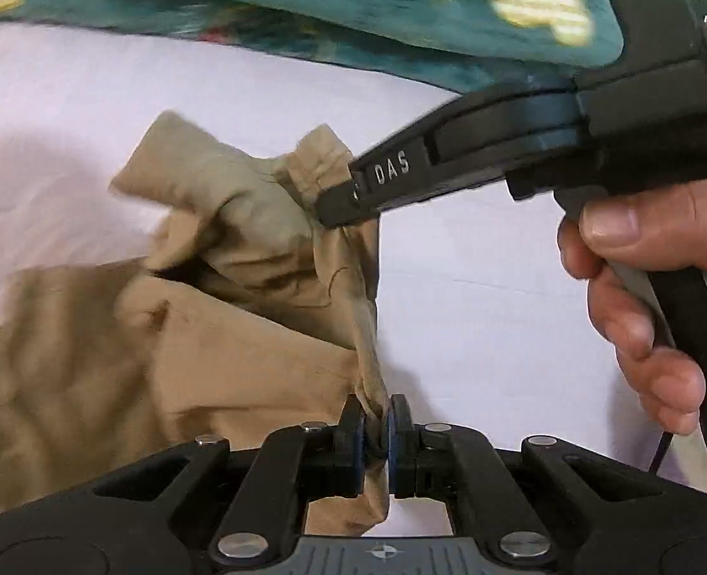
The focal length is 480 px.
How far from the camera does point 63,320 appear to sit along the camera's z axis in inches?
9.81

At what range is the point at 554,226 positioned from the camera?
62.0 centimetres

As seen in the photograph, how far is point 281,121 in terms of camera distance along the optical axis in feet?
1.685

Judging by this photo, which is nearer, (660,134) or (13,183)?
(660,134)

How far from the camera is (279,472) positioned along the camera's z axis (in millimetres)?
82

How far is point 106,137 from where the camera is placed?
0.400 m

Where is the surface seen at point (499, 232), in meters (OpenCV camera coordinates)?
(0.174, -0.066, 0.553)

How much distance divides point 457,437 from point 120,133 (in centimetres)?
43.8

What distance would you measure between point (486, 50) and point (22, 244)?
661mm

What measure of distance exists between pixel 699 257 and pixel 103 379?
0.942 feet

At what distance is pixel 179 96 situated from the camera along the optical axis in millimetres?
473

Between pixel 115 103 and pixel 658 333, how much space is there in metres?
0.501

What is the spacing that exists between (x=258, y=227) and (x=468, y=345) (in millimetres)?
280

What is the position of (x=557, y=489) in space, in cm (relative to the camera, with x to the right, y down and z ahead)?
(3.5, 3.5, 7.3)

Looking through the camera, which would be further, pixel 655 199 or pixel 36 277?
pixel 36 277

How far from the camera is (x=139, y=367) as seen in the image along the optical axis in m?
0.258

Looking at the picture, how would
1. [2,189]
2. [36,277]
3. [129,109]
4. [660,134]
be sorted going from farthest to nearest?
[129,109] > [2,189] > [36,277] > [660,134]

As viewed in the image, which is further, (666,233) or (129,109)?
(129,109)

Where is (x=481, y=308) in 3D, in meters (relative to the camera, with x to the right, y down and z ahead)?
(0.126, 0.020, 0.464)

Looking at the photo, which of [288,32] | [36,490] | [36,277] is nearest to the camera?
[36,490]

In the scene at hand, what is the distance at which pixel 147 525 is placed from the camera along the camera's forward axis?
0.063 metres

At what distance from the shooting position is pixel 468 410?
1.254 feet

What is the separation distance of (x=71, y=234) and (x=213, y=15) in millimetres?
357
